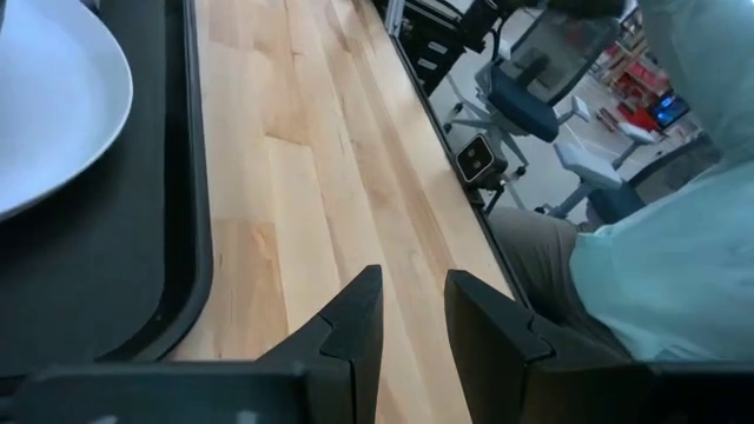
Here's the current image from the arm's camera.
How much more forward travel do the fingers need to be level with the plate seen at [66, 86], in cm?
Answer:
15.4 cm
Relative to my gripper, is the plate on the left or the right?
Answer:
left
In this wrist-cam shot, is the tray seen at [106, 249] on the left or the right side of the fingers?
Answer:
left
Tell me the along-axis distance from the gripper's tips to the tray. In cm, please.
Answer:
8.7 cm
